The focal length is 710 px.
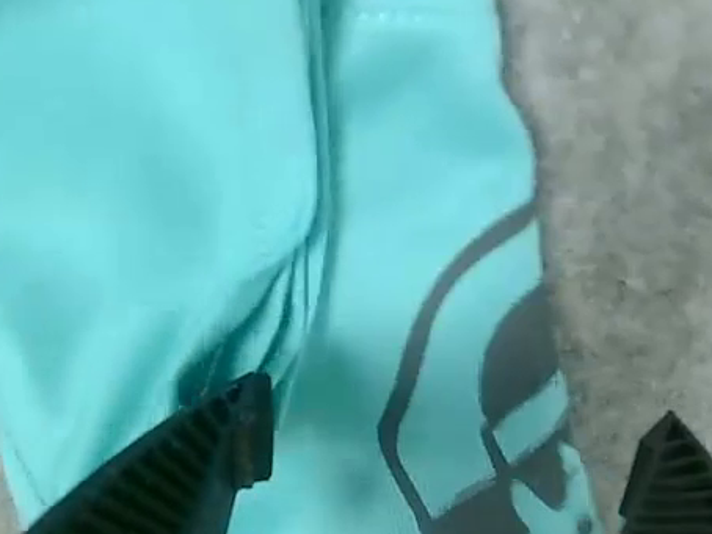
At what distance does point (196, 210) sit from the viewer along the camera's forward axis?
0.13 metres

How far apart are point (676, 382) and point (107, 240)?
132 mm

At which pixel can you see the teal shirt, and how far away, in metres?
(118, 140), 0.126 metres

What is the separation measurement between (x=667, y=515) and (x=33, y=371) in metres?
0.11

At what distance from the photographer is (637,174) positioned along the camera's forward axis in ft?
0.51

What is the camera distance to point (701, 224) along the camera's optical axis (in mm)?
160

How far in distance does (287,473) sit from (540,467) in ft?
0.18

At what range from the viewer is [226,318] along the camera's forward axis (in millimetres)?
130

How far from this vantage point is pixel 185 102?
12.5 cm

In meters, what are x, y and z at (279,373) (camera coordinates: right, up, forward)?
(-0.015, -0.021, 0.137)

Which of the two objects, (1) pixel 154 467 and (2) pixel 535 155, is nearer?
(1) pixel 154 467

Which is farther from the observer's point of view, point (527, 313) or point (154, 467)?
point (527, 313)

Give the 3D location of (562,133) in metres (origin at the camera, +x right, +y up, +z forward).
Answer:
(0.042, 0.027, 0.149)

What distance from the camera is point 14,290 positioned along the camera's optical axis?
0.13 meters

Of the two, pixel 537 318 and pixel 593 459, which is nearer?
pixel 537 318

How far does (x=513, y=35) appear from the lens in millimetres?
142

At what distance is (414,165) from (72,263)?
0.219 feet

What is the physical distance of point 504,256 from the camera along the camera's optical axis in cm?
14.1
